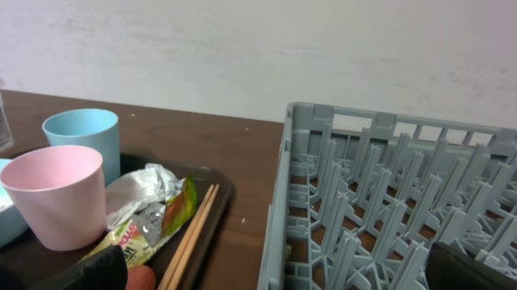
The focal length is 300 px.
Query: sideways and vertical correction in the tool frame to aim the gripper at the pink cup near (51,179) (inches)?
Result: 8.9in left / 2.6in down
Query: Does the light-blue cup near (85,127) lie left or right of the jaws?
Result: Left
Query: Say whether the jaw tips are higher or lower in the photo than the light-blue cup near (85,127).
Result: Lower
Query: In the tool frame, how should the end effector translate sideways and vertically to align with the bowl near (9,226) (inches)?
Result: 10.0in left / 3.9in down
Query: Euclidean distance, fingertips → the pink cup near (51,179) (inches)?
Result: 11.7in
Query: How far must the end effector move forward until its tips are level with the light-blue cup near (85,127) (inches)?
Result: 10.7in
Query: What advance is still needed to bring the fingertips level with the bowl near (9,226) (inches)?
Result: 6.0in
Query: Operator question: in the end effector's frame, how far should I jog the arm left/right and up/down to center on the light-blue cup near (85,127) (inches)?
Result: 9.4in left / 1.5in down
